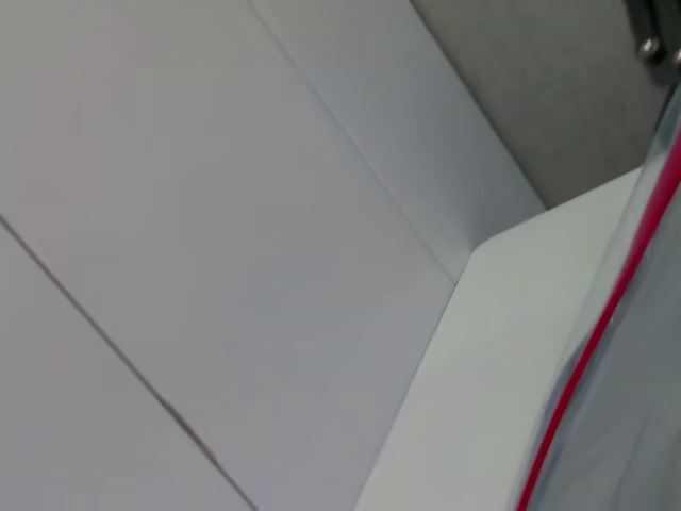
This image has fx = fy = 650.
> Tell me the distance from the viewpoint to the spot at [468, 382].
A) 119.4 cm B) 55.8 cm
B
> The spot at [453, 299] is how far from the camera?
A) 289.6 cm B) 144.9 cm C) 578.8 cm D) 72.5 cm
D
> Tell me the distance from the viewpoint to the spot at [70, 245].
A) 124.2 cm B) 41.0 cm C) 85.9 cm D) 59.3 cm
B
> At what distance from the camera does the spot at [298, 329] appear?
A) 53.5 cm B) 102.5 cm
A
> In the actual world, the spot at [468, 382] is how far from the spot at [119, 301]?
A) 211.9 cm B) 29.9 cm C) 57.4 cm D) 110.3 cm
B
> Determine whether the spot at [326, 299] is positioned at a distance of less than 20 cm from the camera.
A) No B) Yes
A
